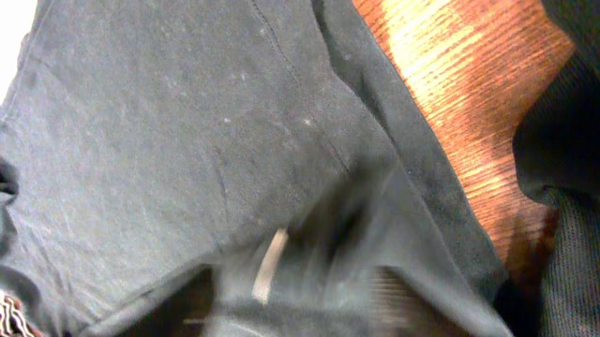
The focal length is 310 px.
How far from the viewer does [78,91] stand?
19.9 centimetres

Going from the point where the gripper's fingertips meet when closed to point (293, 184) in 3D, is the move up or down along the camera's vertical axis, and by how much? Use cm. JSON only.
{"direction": "up", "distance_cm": 2.7}

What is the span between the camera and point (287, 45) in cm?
12.5

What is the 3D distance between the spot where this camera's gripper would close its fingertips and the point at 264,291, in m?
0.093

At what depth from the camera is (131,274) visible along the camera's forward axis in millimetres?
249

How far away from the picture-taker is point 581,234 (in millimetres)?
88

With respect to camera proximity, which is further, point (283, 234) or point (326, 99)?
point (283, 234)

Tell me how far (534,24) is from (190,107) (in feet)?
0.474

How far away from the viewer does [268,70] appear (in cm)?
13.2

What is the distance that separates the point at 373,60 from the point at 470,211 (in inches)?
2.64

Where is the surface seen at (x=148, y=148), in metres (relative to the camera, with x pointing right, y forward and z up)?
(-0.091, 0.186, 0.012)

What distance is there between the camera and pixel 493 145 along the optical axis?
10.3 cm

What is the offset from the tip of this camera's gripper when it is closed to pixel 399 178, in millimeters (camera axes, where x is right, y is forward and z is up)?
(40, 24, 31)

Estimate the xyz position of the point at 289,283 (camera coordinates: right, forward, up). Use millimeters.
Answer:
(-4, 166, -63)

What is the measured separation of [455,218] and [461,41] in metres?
0.064

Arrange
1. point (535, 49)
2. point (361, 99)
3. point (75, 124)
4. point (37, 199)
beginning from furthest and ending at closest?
1. point (37, 199)
2. point (75, 124)
3. point (361, 99)
4. point (535, 49)

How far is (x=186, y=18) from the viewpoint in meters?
0.142

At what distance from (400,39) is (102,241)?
26.9 centimetres

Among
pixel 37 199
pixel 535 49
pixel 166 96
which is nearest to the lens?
pixel 535 49

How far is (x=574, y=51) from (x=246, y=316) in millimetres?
202

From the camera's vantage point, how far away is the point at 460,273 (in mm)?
122

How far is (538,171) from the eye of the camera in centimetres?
9.3

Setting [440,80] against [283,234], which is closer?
[440,80]

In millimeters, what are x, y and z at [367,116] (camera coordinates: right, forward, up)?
(28, 120, 20)

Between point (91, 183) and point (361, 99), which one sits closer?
point (361, 99)

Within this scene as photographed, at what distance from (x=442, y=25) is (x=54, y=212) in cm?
33.4

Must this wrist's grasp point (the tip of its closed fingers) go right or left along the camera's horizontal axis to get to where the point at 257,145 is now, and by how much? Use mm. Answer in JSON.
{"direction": "left", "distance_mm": 19}
